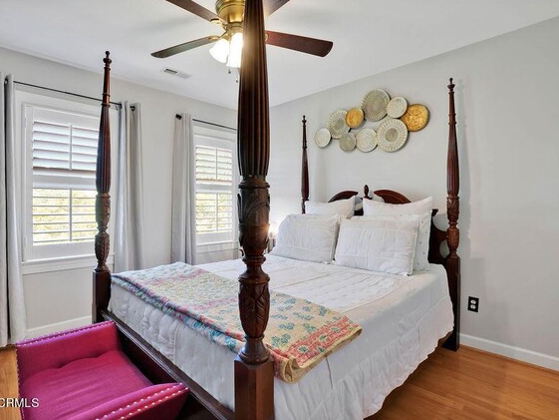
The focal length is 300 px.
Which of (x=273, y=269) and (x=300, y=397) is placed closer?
(x=300, y=397)

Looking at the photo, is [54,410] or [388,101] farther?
[388,101]

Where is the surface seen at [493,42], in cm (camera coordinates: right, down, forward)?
(174, -137, 258)

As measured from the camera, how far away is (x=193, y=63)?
113 inches

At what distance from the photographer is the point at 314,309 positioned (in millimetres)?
1521

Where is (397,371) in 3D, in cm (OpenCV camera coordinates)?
(64, 88, 171)

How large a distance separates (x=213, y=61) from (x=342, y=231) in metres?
2.00

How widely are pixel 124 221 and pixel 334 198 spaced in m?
2.28

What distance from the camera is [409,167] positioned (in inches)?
120

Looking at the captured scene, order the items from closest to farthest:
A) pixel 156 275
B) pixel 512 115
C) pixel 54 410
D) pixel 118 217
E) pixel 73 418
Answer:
pixel 73 418
pixel 54 410
pixel 156 275
pixel 512 115
pixel 118 217

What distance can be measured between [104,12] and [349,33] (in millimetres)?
1805

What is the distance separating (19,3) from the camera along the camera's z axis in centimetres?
195

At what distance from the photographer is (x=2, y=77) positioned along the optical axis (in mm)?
2392

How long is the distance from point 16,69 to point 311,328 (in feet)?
10.6

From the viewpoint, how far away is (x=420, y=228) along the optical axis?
2555mm

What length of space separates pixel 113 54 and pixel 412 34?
2.55 metres

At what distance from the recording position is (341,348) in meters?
1.32

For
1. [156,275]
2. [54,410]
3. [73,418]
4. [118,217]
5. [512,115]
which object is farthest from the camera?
[118,217]

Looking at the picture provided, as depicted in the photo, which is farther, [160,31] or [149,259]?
[149,259]

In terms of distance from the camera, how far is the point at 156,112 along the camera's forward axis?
11.4 ft

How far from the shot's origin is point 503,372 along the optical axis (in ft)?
7.55

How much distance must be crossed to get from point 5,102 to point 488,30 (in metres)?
3.95

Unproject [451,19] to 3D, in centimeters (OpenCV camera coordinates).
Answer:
(125, -139, 229)
